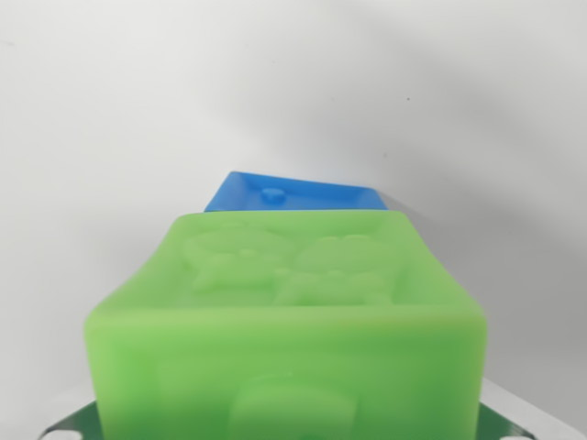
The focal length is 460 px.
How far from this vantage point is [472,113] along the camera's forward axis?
0.519 ft

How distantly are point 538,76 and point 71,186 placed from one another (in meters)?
0.164

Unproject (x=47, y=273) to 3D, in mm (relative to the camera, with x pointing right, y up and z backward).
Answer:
(-95, -20, -175)

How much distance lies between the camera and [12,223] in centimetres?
17.0

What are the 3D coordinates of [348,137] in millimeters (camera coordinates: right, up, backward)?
(17, 29, -161)

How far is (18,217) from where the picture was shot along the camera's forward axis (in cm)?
16.9

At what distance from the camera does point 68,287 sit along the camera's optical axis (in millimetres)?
177

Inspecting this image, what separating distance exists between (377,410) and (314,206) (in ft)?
0.271

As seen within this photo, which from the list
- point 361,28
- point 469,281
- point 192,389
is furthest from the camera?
point 469,281

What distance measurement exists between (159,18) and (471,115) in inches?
4.25

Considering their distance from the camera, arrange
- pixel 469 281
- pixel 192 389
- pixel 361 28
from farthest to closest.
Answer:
pixel 469 281 > pixel 361 28 > pixel 192 389

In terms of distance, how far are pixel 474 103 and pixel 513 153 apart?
23 mm

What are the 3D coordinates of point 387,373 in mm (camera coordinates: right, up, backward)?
(13, -22, -69)

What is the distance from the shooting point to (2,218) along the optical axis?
0.556 feet

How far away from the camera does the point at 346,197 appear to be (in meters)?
0.156

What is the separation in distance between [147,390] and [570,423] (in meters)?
0.191

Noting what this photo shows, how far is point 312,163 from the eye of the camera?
0.163 meters

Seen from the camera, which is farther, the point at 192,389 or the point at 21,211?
the point at 21,211

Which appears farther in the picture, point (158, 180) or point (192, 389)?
point (158, 180)

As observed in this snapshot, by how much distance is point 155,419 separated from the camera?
0.071 metres

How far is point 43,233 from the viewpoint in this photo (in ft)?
0.561

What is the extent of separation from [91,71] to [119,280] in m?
0.075

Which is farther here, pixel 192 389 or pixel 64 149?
pixel 64 149
